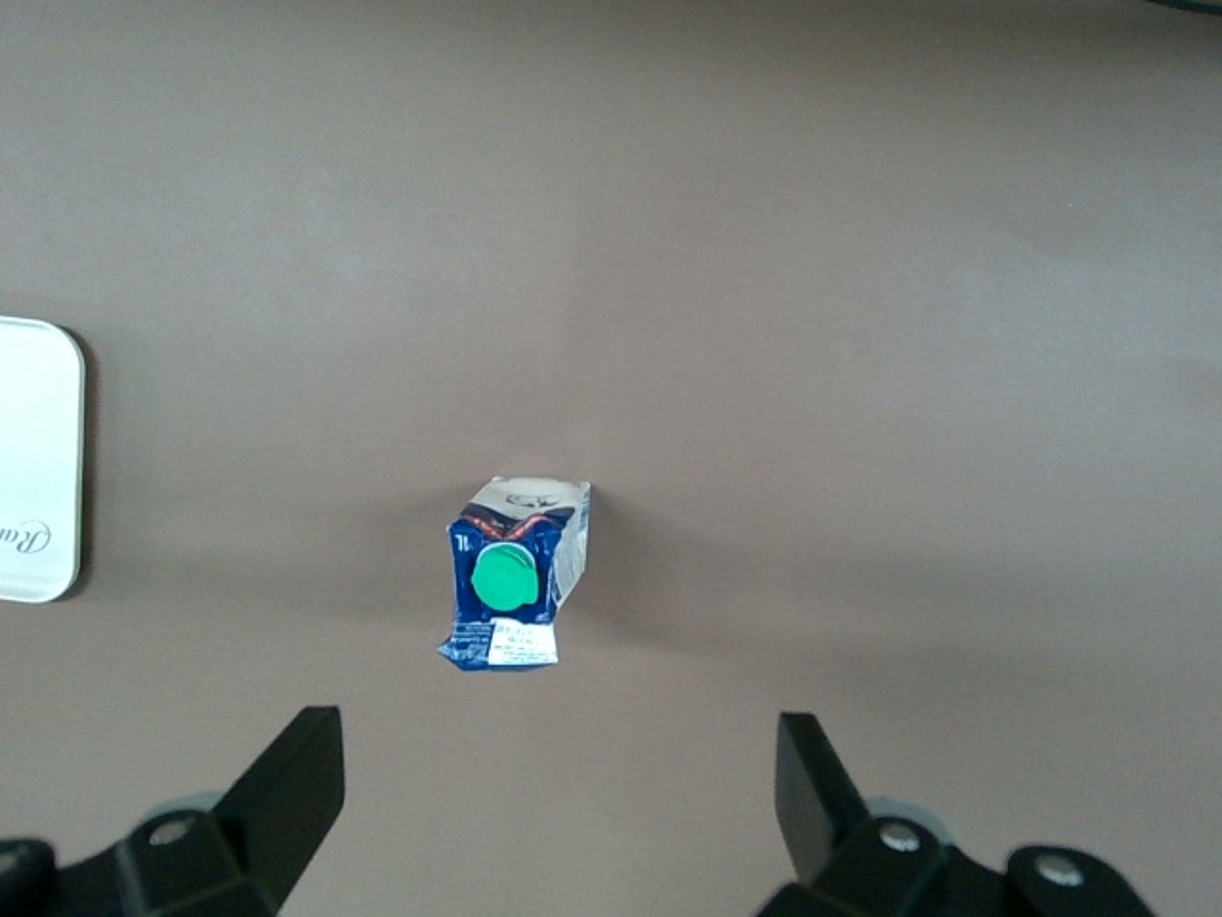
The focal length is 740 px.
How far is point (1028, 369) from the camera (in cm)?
54.4
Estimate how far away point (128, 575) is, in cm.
58.2
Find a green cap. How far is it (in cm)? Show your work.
Position in the image: (506, 581)
Endpoints: (505, 543), (505, 610)
Size in pixels = 610 - 543 = 67 px
Real size ≈ 3.4 cm
Distance = focal length * real size / size in pixels = 740 * 3.4 / 67 = 37.6 cm
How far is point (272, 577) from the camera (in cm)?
57.9
